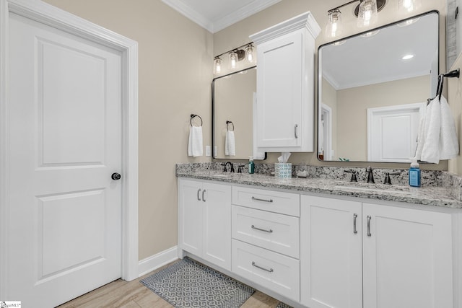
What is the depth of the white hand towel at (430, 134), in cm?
125.9
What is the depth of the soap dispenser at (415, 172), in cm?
148.6
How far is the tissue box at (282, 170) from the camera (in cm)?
202.9
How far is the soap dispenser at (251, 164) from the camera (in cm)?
232.6
